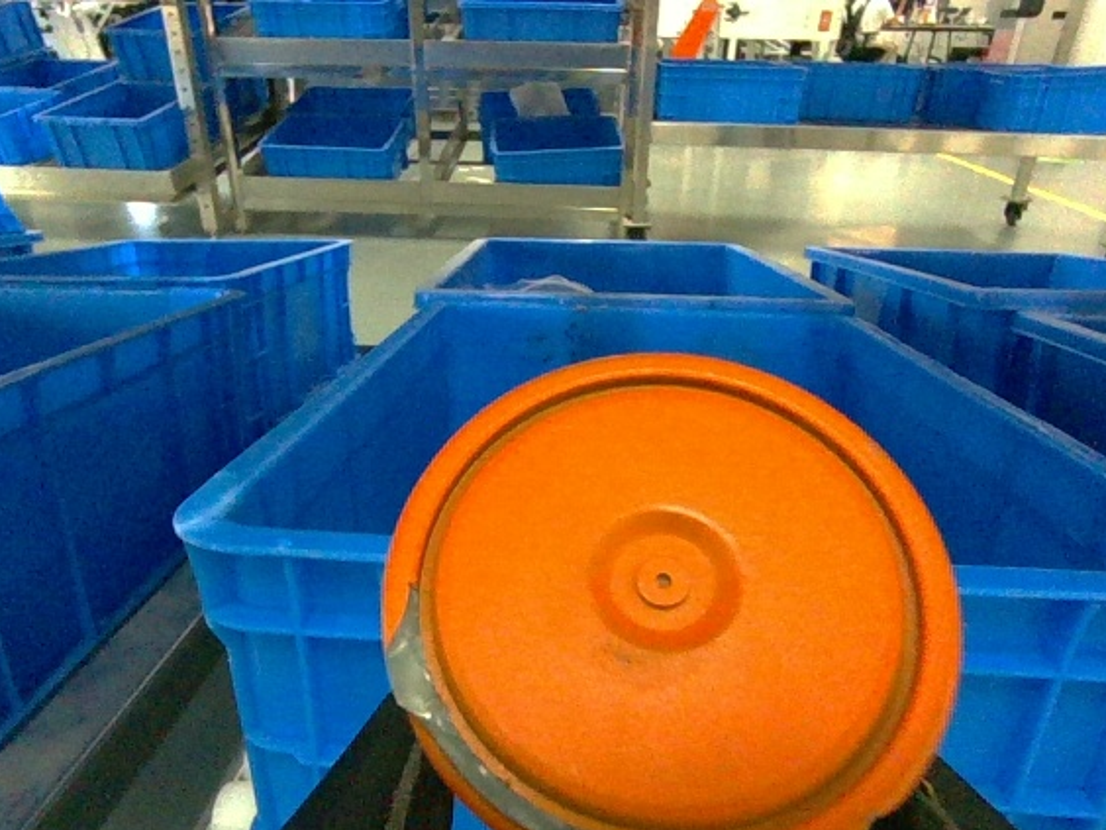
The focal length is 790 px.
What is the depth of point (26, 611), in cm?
38.6
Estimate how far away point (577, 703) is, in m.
0.064
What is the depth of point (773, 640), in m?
0.064
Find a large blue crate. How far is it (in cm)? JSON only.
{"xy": [1040, 518], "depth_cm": 31.1}
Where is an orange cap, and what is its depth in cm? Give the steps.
Pixel: (673, 587)
Edge pixels: (470, 421), (869, 821)
Size in pixels = sqrt((869 - 470)^2 + (821 - 421)^2) = 565 px
Physical size ≈ 4.7 cm
Depth = focal length * physical size / size in pixels = 790 * 4.7 / 565 = 6.6 cm
